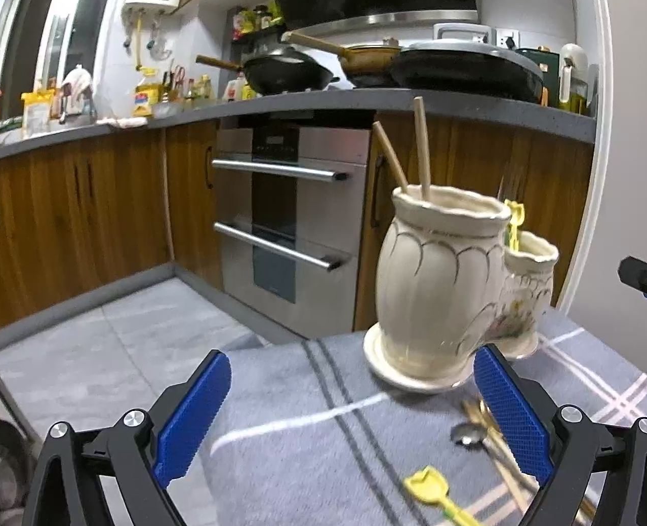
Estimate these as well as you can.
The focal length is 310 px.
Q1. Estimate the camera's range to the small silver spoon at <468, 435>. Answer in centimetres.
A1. 18.6

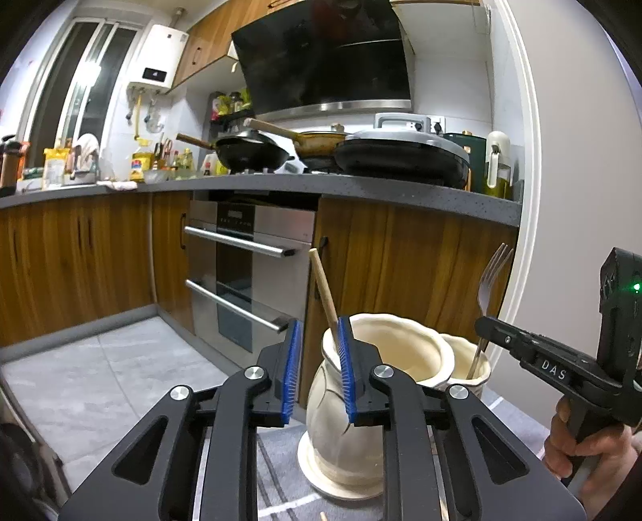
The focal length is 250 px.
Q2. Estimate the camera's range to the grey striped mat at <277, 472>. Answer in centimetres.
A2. 16.7

